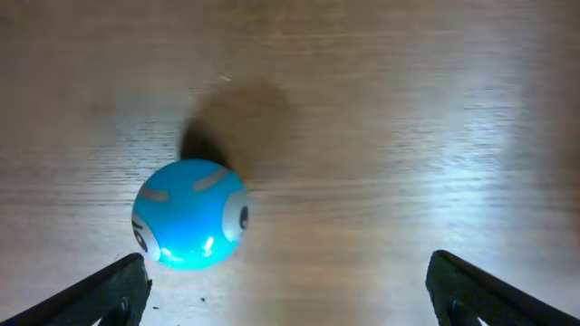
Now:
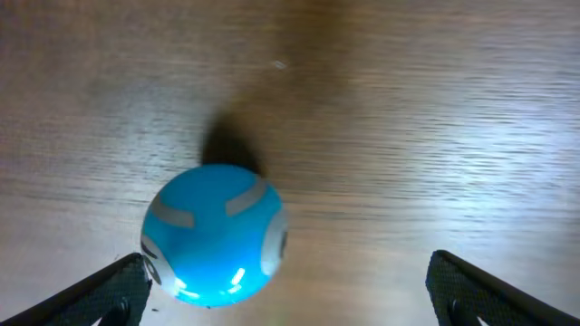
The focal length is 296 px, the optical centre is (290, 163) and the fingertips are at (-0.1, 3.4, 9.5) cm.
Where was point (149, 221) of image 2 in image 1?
[137, 201]
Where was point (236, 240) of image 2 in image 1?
[203, 210]
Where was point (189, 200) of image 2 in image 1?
[166, 182]
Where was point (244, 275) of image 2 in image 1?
[213, 243]
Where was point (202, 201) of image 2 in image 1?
[176, 183]
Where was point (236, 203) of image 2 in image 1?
[202, 183]
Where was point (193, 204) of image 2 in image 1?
[168, 184]
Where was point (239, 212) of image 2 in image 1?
[204, 189]
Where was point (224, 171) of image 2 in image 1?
[194, 163]
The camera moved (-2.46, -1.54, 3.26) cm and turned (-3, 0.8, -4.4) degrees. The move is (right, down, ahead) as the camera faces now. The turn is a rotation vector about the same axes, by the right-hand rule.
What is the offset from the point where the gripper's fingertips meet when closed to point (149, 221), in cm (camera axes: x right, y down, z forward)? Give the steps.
In image 1: (137, 201)
Lens distortion: small
Corrected for the turn = (137, 201) rotated by (3, -0.8, 4.4) degrees = (131, 174)
Parallax in y = 174 - 221 = -47 px
Pixels from centre = 174 - 163 = 11 px
Depth = (focal length * move down - pixels from centre * move ahead) / parallax = (296 * (-1.54) - 11 * 3.26) / (-47) = (-455.84 - 35.86) / (-47) = -491.7 / (-47) = 10.5 cm
Right of the camera = (x - centre x) * depth / focal length = (149 - 290) * 10.5 / 296 = -5.0 cm
Down from the camera = (y - centre y) * depth / focal length = (221 - 163) * 10.5 / 296 = 2.1 cm
From the fingertips = (right, down, depth) - fingertips = (-5.0, 2.1, 10.5) - (-0.1, 3.4, 9.5) = (-4.9, -1.3, 1.0) cm
If I closed now, would that point be between the fingertips? maybe
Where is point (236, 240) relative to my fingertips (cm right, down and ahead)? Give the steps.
In image 1: (203, 210)
Lens distortion: small
Corrected for the turn = (203, 210) rotated by (3, -0.8, 4.4) degrees = (196, 187)
Parallax in y = 187 - 240 = -53 px
Pixels from centre = 187 - 163 = 24 px
Depth = (focal length * move down - pixels from centre * move ahead) / parallax = (296 * (-1.54) - 24 * 3.26) / (-53) = (-455.84 - 78.24) / (-53) = -534.08 / (-53) = 10.1 cm
Right of the camera = (x - centre x) * depth / focal length = (236 - 290) * 10.1 / 296 = -1.8 cm
Down from the camera = (y - centre y) * depth / focal length = (240 - 163) * 10.1 / 296 = 2.6 cm
From the fingertips = (right, down, depth) - fingertips = (-1.8, 2.6, 10.1) - (-0.1, 3.4, 9.5) = (-1.7, -0.8, 0.6) cm
If I closed now, would that point be between the fingertips? maybe
